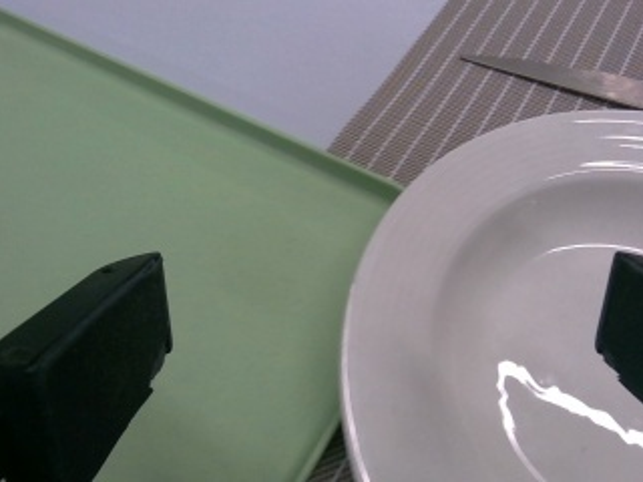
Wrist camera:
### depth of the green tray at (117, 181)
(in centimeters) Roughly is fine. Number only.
24

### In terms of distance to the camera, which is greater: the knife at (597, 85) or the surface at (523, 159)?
knife at (597, 85)

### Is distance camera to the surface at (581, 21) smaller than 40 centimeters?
Yes

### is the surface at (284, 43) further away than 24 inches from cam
No

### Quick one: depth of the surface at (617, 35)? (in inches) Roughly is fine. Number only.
10

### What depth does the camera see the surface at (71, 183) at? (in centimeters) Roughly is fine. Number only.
24

